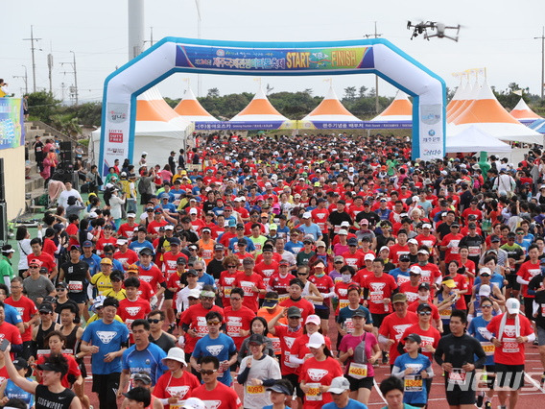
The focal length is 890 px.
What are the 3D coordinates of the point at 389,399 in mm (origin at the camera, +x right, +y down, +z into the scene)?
(827, 1385, 6275)

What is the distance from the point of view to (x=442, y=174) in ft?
75.8

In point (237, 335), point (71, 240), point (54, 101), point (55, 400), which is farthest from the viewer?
point (54, 101)

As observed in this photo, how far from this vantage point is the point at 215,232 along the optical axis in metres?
15.2

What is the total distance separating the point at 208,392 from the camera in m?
7.40

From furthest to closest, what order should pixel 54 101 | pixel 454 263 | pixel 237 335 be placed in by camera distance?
pixel 54 101
pixel 454 263
pixel 237 335

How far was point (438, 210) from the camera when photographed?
17272 millimetres

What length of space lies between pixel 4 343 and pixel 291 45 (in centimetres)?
2184

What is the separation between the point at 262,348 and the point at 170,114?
2998 cm

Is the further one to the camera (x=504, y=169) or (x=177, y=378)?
(x=504, y=169)

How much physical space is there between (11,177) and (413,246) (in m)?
15.4

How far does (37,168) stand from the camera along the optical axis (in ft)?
114

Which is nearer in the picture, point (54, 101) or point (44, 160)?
point (44, 160)

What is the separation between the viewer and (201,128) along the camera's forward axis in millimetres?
42110

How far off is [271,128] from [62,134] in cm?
1158

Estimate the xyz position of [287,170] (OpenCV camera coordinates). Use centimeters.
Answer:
(44, -101, 2634)

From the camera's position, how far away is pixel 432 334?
9214mm

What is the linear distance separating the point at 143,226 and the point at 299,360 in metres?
7.05

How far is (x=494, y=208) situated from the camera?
1710 cm

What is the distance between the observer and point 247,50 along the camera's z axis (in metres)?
28.4

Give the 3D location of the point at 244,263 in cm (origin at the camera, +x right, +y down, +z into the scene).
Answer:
(-37, 77, 1158)

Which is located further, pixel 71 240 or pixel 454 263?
pixel 71 240

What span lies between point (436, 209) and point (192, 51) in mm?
12853
